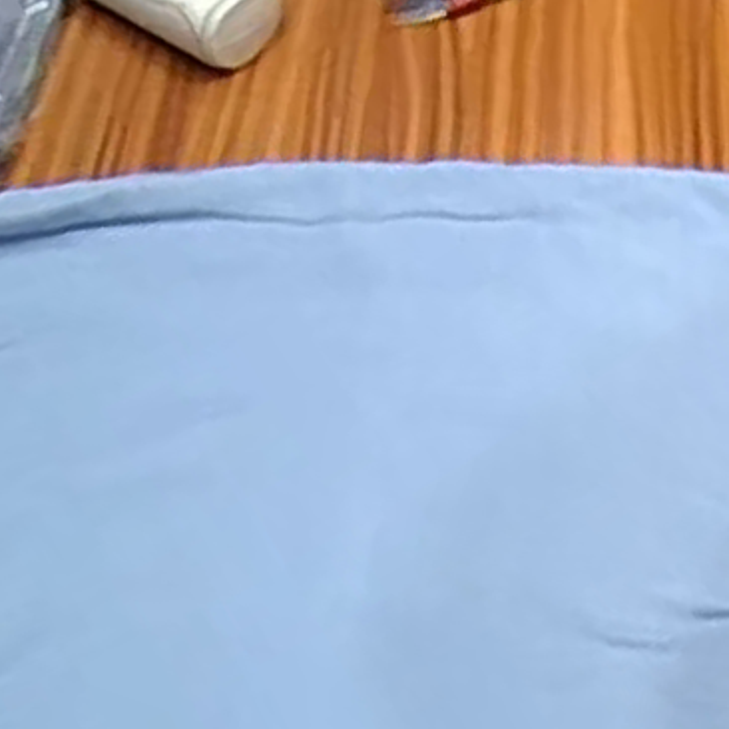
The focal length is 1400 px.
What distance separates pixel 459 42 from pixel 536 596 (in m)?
0.30

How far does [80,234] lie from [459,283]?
173 mm

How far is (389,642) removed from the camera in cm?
50.0

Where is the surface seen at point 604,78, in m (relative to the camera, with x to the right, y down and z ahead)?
(0.115, -0.137, 0.656)

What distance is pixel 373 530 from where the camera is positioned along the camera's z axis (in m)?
0.53

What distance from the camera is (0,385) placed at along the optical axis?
0.60m

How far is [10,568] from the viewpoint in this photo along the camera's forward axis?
1.799 feet

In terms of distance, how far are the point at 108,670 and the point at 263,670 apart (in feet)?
0.18

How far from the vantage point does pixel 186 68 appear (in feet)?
2.30

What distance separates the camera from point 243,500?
0.55 m

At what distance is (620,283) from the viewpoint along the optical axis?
576 millimetres

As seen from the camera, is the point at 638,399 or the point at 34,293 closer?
the point at 638,399

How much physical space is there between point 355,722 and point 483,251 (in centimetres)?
21.0

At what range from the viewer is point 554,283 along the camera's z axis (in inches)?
22.95

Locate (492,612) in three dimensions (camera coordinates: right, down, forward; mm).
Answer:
(46, 87, 501)

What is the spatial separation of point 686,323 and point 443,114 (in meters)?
0.17

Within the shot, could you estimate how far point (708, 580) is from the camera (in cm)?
49.7

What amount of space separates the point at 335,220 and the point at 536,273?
0.10 meters

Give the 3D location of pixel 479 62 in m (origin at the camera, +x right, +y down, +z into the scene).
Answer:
(0.056, -0.148, 0.677)
